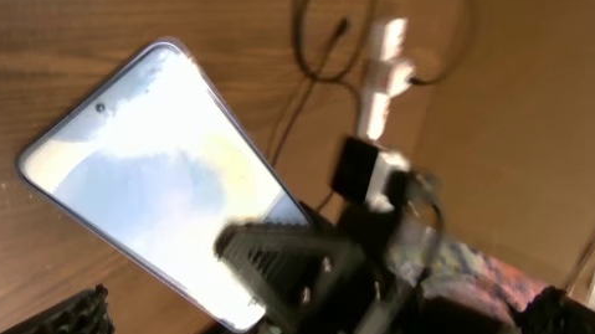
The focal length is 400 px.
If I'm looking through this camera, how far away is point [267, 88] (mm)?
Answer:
439 mm or so.
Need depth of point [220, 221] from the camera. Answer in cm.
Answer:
19.5 cm.
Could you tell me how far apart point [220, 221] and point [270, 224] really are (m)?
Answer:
Best guess: 0.030 m.
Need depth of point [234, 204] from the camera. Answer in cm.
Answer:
That's 19.7 cm.
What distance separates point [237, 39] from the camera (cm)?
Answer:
37.3 cm or so.
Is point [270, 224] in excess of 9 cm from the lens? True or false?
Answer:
True.
